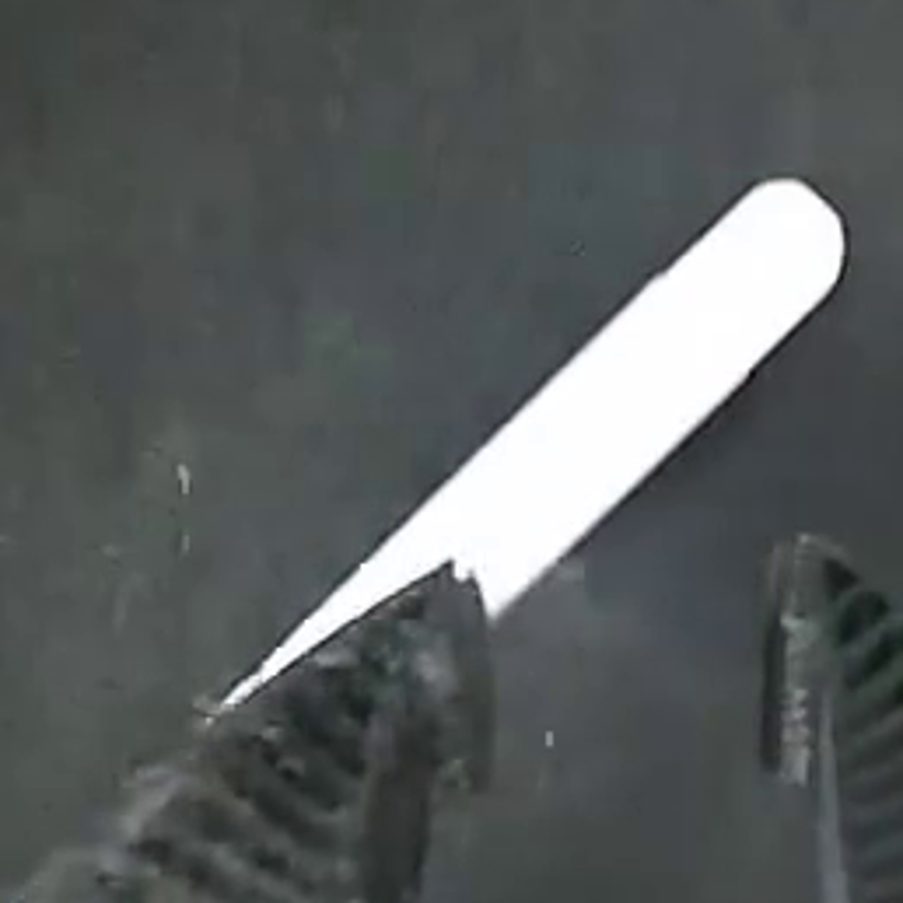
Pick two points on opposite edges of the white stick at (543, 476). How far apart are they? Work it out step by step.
Actual size ≈ 1.5 cm
Endpoints: (497, 428), (594, 528)
Size in the image = √((594 − 497)² + (528 − 428)²) = 139 px
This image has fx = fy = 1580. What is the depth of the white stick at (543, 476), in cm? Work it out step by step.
Depth = focal length × actual size / size in the image = 1580 × 1.5 / 139 = 17.1 cm
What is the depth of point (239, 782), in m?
0.103
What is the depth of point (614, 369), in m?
0.167
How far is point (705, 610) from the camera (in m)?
0.176
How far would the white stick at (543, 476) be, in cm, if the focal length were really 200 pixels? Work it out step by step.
Depth = focal length × actual size / size in the image = 200 × 1.5 / 139 = 2.2 cm
